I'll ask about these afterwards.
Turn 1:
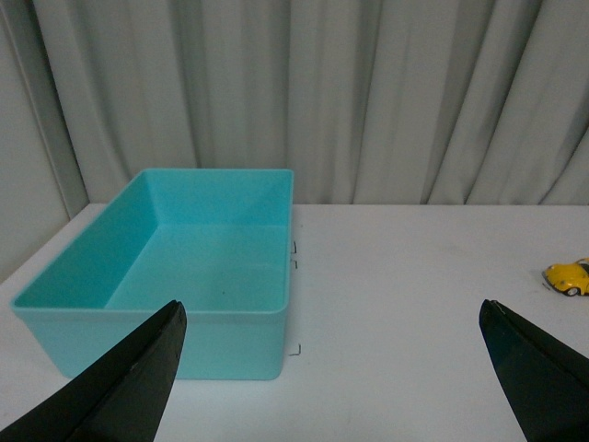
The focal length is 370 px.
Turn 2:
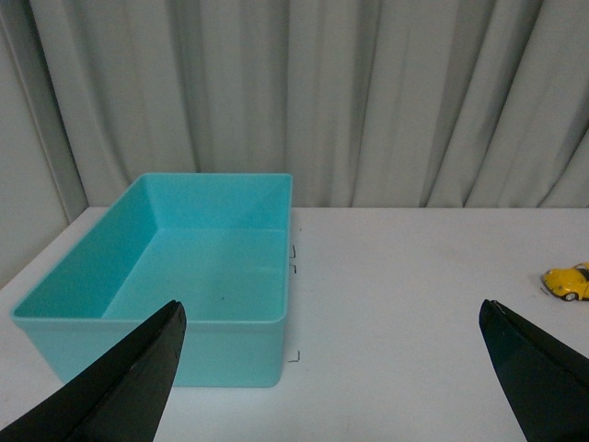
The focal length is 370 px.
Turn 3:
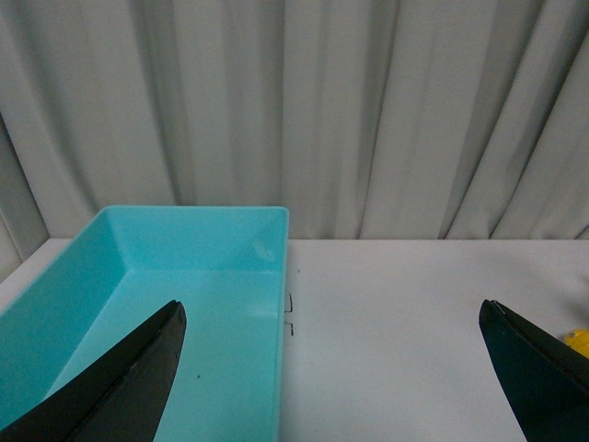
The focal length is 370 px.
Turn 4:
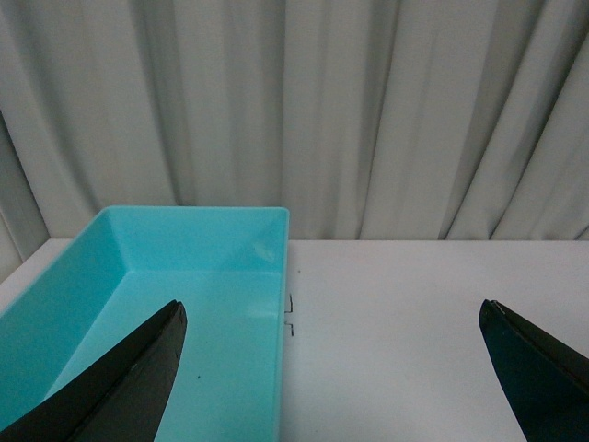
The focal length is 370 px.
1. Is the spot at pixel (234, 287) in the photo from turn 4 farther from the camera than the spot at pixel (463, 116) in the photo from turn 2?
no
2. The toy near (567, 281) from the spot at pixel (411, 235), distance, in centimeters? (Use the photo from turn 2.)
about 24.1 centimetres
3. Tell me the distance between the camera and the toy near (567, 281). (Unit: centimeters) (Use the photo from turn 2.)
about 47.5 centimetres
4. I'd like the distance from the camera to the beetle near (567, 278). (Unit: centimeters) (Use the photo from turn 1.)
about 47.8 centimetres
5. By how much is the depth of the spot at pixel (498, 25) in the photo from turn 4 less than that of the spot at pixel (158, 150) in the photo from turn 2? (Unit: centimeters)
16.2 centimetres
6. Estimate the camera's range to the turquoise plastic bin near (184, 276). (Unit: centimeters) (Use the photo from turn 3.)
about 50.7 centimetres
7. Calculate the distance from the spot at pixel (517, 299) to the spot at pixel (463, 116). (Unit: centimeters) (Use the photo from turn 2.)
about 28.8 centimetres
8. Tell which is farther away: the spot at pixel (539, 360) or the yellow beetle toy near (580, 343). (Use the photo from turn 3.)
the yellow beetle toy near (580, 343)
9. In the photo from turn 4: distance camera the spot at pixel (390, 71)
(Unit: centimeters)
about 43.9 centimetres
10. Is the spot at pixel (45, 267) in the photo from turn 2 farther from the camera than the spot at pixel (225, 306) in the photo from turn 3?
yes
